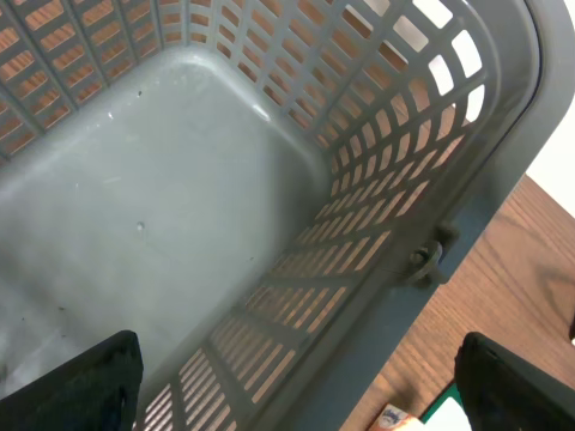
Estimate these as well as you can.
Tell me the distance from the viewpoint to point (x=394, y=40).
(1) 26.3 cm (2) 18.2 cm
(1) 26.3 cm
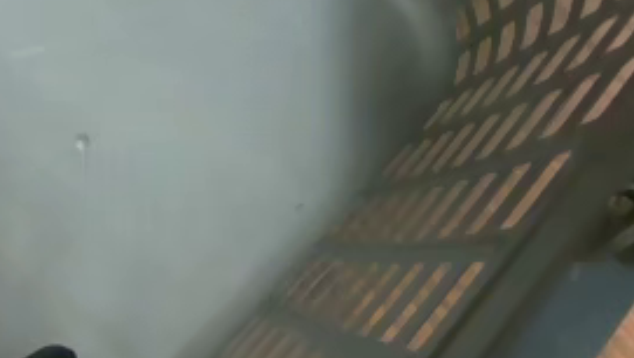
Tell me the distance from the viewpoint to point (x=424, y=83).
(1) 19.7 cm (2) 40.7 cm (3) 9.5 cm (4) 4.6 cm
(2) 40.7 cm
